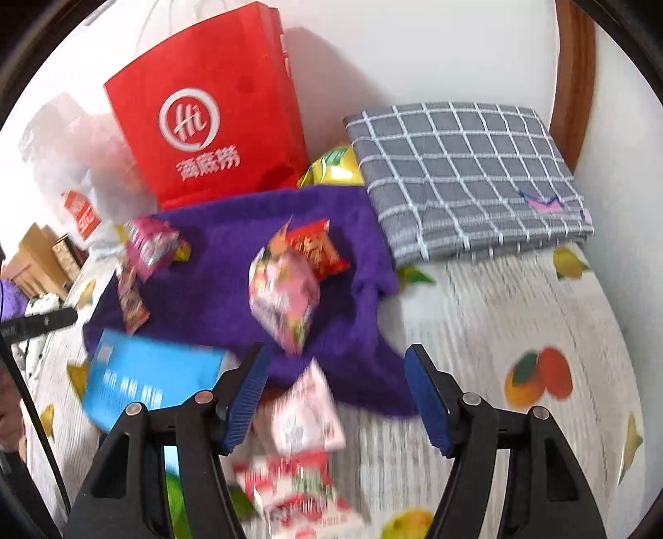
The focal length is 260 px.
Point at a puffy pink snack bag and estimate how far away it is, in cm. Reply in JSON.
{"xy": [284, 287], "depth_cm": 17.5}
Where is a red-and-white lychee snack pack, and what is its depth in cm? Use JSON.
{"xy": [293, 493], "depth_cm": 11.2}
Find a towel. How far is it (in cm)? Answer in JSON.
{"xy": [197, 302], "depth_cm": 24.2}
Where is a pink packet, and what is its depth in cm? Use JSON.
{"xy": [298, 421], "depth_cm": 14.0}
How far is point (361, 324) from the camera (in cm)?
17.4
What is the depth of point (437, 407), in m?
0.072
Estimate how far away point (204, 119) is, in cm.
21.9
